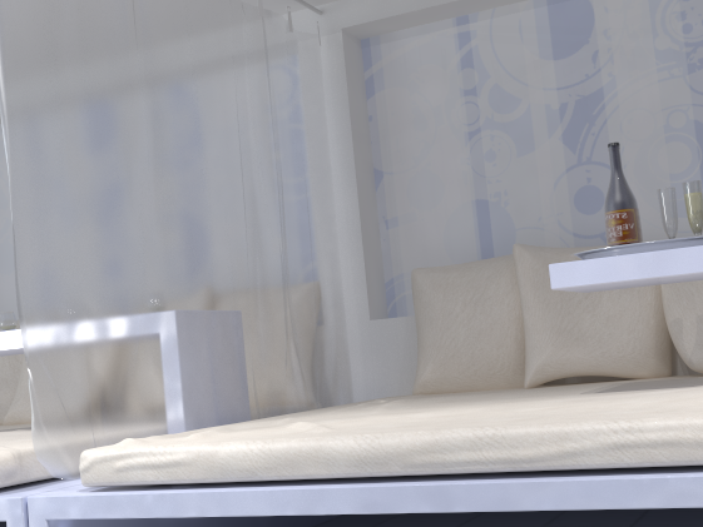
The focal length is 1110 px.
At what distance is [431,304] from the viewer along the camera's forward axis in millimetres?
4194

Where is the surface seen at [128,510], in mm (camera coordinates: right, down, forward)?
(-495, 549, 2431)

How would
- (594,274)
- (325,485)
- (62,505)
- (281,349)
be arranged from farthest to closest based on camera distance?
1. (281,349)
2. (594,274)
3. (62,505)
4. (325,485)

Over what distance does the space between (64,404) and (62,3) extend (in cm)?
109

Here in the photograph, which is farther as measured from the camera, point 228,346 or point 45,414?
point 228,346

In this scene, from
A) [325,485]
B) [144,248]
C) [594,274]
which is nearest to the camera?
[325,485]

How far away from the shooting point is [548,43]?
4.38 m

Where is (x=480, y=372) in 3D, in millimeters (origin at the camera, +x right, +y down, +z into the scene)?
(460, 392, 4041)

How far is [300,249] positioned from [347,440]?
1.90 metres

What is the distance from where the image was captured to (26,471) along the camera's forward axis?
276 cm

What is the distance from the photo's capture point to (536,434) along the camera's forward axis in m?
2.11

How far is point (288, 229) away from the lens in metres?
4.04

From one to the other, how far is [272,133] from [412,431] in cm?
199

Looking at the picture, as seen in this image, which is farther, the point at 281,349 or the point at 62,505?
the point at 281,349

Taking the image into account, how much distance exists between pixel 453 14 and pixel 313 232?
1.06 m

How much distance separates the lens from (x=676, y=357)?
395 centimetres

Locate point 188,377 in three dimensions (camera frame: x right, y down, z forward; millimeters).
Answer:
(-481, 337, 3252)

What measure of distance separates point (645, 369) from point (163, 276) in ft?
5.52

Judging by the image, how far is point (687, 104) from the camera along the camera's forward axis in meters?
4.16

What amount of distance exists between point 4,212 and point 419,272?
2294 millimetres

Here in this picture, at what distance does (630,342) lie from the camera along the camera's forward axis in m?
3.85

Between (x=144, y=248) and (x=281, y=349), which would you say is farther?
(x=281, y=349)

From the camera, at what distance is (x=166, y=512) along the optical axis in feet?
7.85
